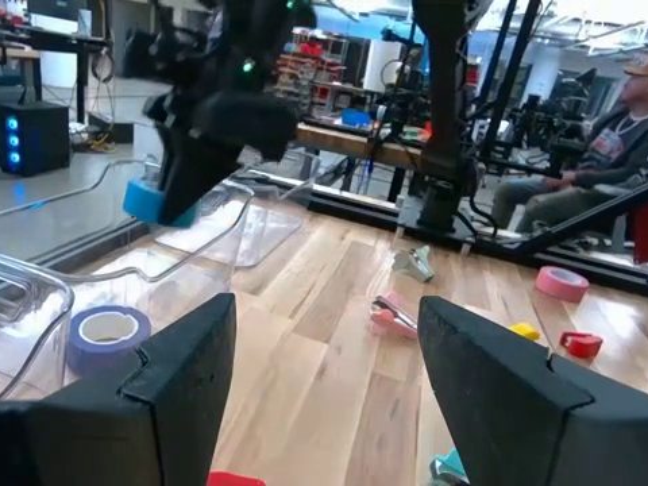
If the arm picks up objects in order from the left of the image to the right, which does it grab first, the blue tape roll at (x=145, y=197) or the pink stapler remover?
the blue tape roll
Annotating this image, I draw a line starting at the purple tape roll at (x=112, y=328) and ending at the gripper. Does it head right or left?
right
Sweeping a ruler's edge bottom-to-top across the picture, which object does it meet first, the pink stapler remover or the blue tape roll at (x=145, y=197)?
the pink stapler remover
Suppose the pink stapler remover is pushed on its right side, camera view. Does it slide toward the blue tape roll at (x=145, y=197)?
yes
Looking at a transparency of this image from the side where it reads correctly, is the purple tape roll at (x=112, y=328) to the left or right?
left
